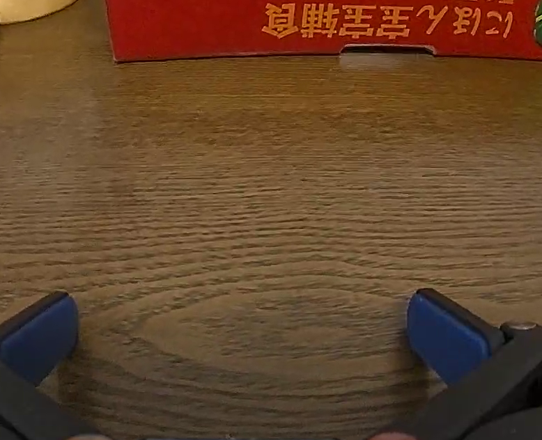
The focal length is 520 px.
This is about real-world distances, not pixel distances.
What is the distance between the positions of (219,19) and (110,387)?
7.90 inches

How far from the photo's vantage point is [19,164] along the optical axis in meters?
0.214

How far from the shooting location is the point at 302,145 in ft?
0.744

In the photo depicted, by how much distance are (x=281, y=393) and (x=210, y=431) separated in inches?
0.90

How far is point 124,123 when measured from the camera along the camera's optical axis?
237mm

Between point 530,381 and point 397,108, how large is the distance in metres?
0.189

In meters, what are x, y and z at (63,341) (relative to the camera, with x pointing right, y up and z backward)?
(-0.057, -0.035, -0.133)

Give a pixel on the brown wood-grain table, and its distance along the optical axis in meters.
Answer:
(247, 190), 0.205 meters

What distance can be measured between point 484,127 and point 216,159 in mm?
133

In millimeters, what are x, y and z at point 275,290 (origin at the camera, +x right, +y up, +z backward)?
(2, -23, -170)

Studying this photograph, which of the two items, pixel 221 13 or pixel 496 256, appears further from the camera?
pixel 221 13

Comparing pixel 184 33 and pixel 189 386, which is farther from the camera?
pixel 184 33

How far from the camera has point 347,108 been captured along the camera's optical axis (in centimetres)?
24.9

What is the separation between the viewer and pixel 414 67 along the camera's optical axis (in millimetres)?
282

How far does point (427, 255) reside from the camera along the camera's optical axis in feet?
0.595

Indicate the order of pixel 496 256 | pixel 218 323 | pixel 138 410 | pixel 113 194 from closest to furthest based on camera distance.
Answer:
pixel 138 410, pixel 218 323, pixel 496 256, pixel 113 194

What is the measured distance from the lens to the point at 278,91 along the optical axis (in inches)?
10.25

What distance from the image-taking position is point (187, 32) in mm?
269
